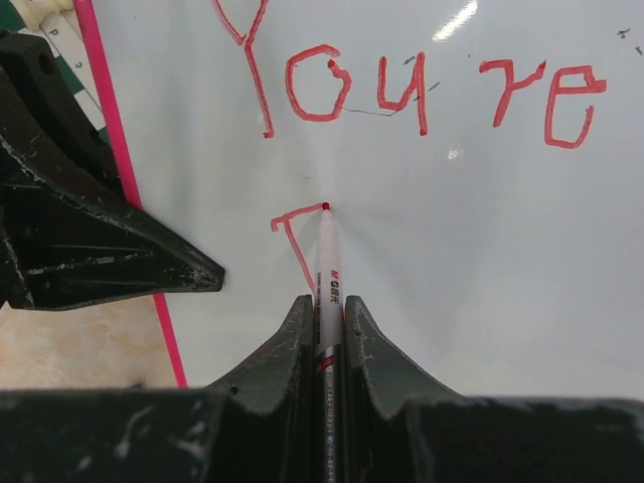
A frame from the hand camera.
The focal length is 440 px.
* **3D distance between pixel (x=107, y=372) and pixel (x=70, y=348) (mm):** 32
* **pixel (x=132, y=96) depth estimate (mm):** 163
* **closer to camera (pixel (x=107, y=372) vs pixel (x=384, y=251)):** pixel (x=384, y=251)
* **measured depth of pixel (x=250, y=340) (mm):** 245
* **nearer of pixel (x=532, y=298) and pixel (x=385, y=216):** pixel (x=385, y=216)
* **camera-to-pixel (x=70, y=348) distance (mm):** 326
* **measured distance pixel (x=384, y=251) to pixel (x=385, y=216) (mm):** 20
